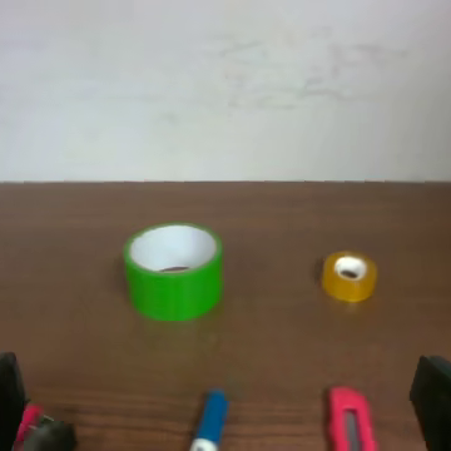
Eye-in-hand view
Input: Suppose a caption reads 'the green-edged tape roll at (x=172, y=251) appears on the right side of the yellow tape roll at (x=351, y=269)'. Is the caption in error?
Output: Yes
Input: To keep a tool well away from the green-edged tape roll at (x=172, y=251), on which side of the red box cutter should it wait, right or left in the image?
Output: Right
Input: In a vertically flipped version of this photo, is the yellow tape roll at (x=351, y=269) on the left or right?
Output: Right
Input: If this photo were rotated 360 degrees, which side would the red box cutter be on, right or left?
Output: Right
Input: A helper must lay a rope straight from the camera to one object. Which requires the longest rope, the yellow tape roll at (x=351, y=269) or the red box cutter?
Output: The yellow tape roll
